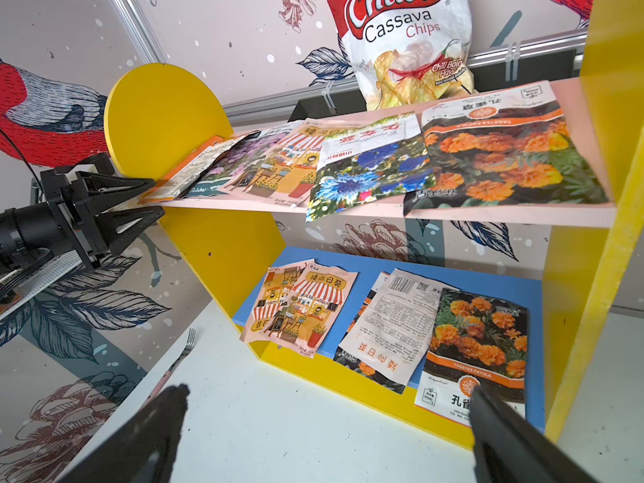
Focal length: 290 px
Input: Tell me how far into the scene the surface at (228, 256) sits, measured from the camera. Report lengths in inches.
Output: 21.5 inches
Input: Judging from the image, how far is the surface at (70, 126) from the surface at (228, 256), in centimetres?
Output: 43.4 centimetres
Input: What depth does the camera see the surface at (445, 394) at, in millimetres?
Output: 352 millimetres
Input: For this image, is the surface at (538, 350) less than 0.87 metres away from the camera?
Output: Yes
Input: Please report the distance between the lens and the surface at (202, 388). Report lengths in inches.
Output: 25.3 inches
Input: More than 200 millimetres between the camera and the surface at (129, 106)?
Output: Yes
